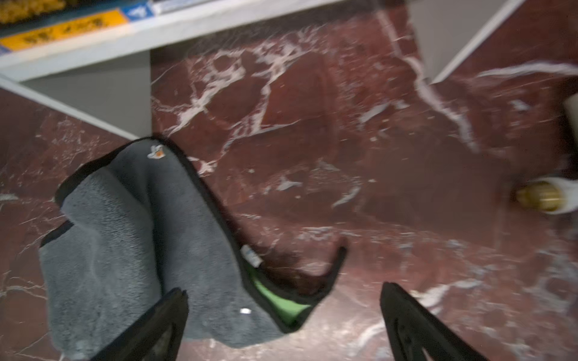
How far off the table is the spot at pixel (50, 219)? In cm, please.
approx. 0.0 cm
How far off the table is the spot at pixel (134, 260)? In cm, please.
approx. 5.0 cm
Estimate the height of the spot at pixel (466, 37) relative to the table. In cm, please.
approx. 4.7 cm
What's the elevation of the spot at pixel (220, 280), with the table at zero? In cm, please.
approx. 2.0 cm
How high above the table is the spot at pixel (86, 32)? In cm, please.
approx. 12.7 cm
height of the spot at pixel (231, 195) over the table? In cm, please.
approx. 0.0 cm
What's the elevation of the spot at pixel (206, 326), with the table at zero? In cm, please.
approx. 2.3 cm
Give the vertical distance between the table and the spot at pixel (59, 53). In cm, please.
approx. 12.2 cm
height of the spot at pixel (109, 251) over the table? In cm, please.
approx. 5.5 cm
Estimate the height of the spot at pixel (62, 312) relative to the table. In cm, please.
approx. 3.7 cm
